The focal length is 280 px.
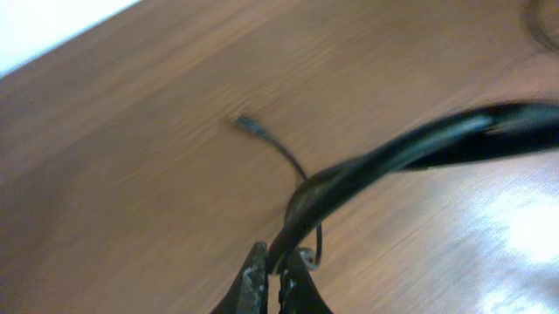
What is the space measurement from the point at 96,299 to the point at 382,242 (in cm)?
32.9

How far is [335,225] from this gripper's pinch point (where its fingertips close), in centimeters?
24.8

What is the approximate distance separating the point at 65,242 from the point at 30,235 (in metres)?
0.05

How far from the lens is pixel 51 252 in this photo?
33.0cm

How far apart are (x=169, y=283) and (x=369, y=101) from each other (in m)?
0.33

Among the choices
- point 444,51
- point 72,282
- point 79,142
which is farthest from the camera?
point 444,51

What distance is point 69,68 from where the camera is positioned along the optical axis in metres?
0.40

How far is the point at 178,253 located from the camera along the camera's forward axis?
32.6 cm

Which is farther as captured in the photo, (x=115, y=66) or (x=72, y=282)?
(x=115, y=66)

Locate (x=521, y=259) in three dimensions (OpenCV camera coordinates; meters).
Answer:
(0.272, 0.115, 0.316)

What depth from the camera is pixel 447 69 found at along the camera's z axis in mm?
382

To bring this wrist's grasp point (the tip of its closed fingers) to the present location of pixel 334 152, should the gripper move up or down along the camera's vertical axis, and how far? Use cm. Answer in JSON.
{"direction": "up", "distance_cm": 4.0}

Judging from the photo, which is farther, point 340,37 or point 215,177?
point 340,37

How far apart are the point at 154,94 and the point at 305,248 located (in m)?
0.28

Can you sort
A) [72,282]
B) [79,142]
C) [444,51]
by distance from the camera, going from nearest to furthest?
[72,282] < [79,142] < [444,51]

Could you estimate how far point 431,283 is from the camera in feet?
1.02

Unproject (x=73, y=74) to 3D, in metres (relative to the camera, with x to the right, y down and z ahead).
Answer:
(-0.290, -0.117, 0.394)

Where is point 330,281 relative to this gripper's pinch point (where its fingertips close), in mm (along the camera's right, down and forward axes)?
(57, 104, 219)

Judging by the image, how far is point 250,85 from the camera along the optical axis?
1.255 feet

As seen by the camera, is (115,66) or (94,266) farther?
(115,66)

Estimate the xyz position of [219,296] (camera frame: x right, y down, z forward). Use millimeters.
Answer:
(-67, 154, 313)

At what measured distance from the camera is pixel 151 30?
41.1 centimetres

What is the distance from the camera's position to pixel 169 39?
1.332ft

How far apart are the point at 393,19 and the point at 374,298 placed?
1.222 feet

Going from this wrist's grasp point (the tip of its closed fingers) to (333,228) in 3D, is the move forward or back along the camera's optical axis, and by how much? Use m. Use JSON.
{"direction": "forward", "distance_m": 0.234}

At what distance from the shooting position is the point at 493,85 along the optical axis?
37.4cm

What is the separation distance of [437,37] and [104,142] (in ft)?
1.56
